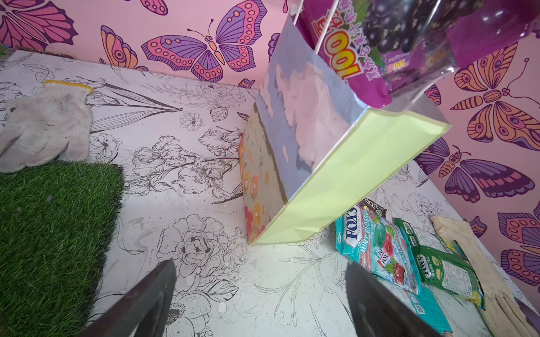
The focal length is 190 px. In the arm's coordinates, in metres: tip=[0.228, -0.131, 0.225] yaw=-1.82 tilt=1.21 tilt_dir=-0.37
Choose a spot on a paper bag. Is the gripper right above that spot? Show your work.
Paper bag: pixel (323, 146)
Where the gripper would land: (209, 315)
Error right in the image ≈ 0.051 m
Error up in the image ≈ 0.091 m
Image right, in the arm's axes = (cos(yaw), sin(yaw)) = (cos(-1.82), sin(-1.82)) = (-0.247, -0.969)
Image up, in the arm's axes = (-sin(yaw), cos(yaw)) = (0.969, -0.247)
Move = error right × image right + error up × image up = 0.051 × (-0.247, -0.969) + 0.091 × (0.969, -0.247) = (0.076, -0.072) m
New position = tip + move = (0.228, -0.131) + (0.076, -0.072) = (0.304, -0.203) m
Length of the move = √(0.076² + (-0.072)²) = 0.105 m
Lined up (within 0.02 m)? 0.105 ≥ 0.02, so no
